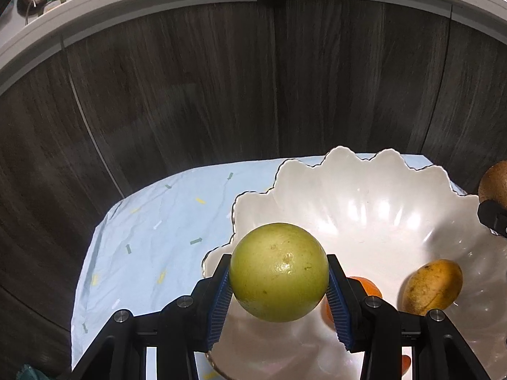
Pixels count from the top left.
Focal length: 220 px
the round green-yellow fruit at (280, 272) est. width = 4.2 cm
measured depth of the light blue cloth = 22.5 cm
line length the white scalloped bowl at (387, 218) to the small yellow fruit at (435, 286) = 10.0 cm
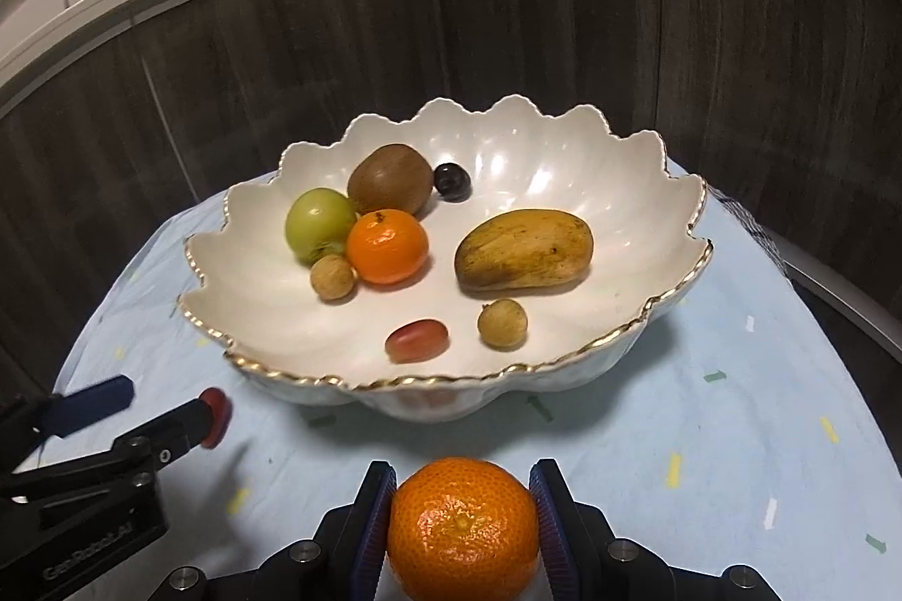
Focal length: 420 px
the tangerine at (385, 244) est. width = 4.7 cm
measured depth of the dark cherry at (449, 176) = 28.1 cm
line length the tangerine at (385, 244) to the white scalloped bowl at (313, 351) = 6.9 cm
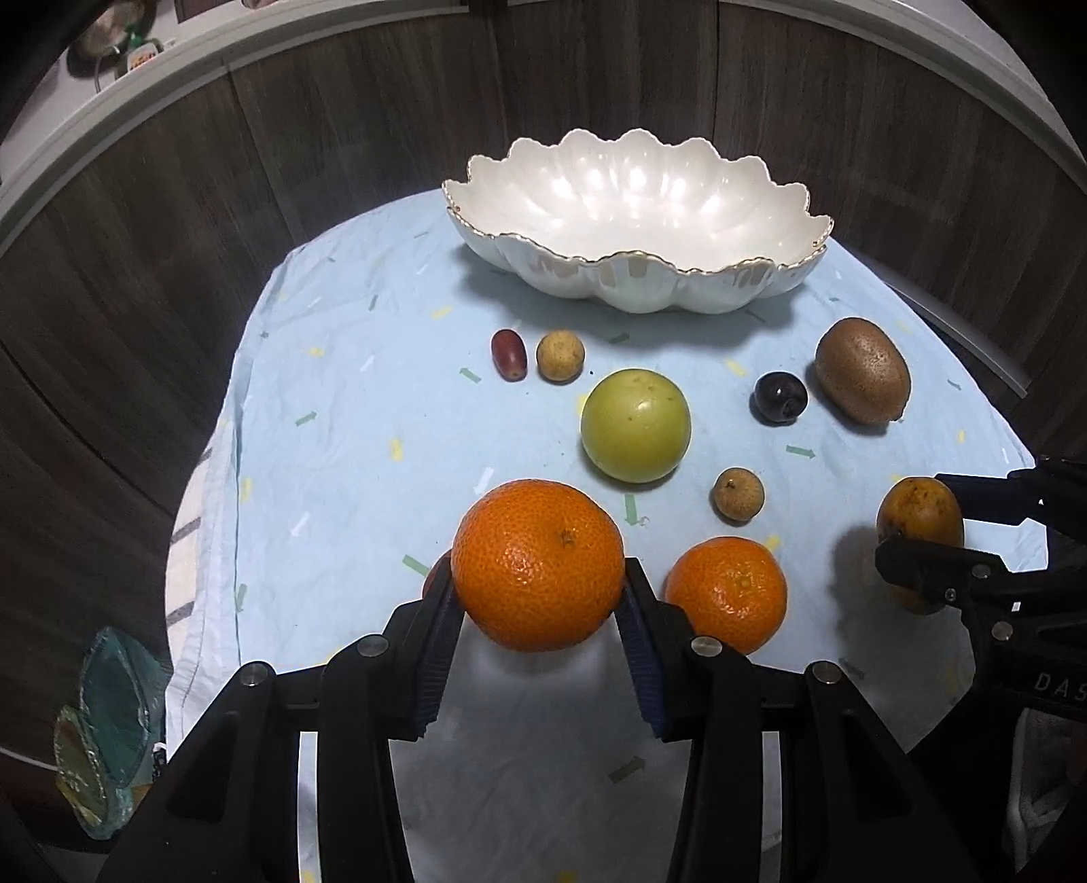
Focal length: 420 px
the green fruit at (636, 418) est. width = 4.5 cm
measured depth of the green fruit at (636, 418) = 15.6 cm
line length the cloth at (371, 418) to the white scalloped bowl at (636, 222) = 27.4 cm
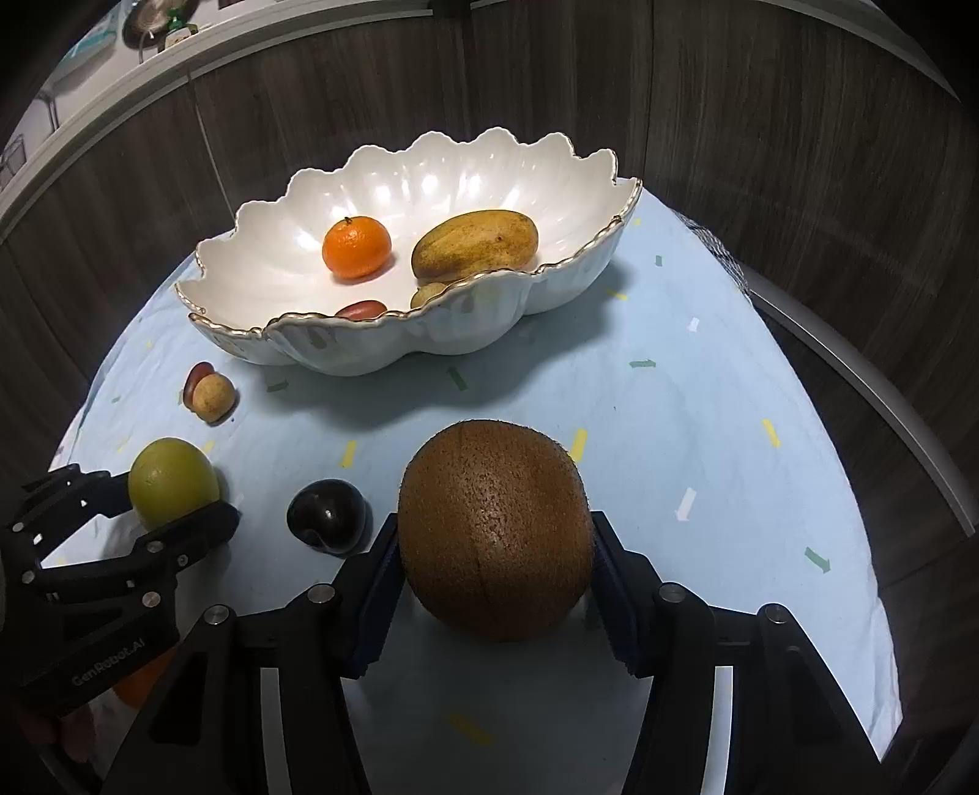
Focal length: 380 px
the brown kiwi at (494, 520) est. width = 5.1 cm
measured depth of the brown kiwi at (494, 520) = 8.5 cm
line length the bowl at (267, 299) to the small tan fruit at (215, 395) = 8.4 cm
